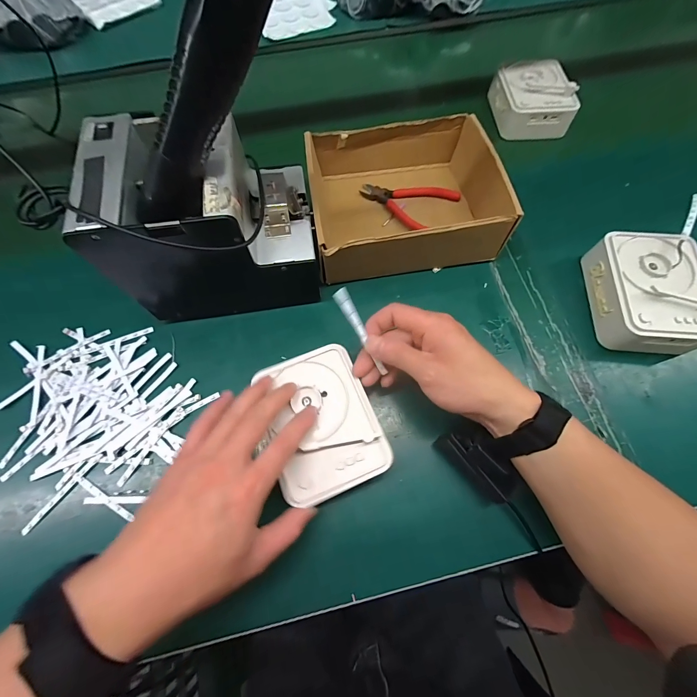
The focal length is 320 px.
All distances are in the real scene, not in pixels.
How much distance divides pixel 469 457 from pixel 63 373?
1.375 ft

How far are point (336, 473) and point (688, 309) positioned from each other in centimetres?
37.6

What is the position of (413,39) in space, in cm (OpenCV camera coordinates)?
(13.0, -61.3, 64.1)

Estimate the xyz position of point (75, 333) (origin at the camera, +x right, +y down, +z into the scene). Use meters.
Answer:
(-0.306, -0.017, 0.362)

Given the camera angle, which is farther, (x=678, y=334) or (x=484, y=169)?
(x=484, y=169)

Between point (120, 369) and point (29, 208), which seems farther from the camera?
point (120, 369)

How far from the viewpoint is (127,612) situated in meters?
0.17

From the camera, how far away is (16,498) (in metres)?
0.31

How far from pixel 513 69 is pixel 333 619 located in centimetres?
77.7

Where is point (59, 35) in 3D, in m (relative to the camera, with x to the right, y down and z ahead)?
(-0.526, -0.570, 0.588)

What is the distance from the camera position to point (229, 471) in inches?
8.52

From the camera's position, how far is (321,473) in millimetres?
271

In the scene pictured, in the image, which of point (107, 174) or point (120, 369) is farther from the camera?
point (120, 369)

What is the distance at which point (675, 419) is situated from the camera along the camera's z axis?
0.33m

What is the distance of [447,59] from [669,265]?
636 mm

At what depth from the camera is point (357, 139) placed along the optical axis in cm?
39.9

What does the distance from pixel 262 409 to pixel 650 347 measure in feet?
1.27

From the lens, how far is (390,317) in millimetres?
287

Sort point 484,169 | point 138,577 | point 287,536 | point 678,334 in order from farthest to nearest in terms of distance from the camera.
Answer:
point 484,169 → point 678,334 → point 287,536 → point 138,577

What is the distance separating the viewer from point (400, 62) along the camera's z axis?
68.0cm

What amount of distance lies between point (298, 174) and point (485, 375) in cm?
27.2

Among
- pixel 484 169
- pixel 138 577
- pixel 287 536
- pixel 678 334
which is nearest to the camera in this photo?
pixel 138 577

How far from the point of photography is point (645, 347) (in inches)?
12.95
